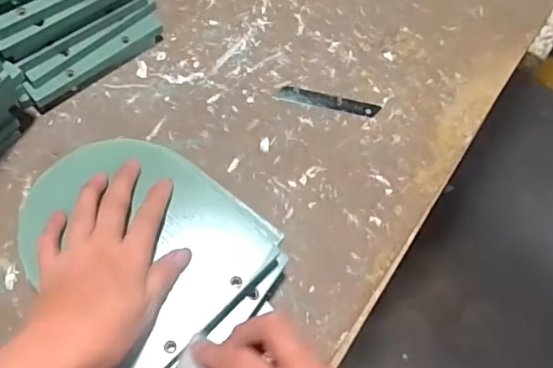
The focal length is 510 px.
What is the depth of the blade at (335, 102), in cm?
50.3
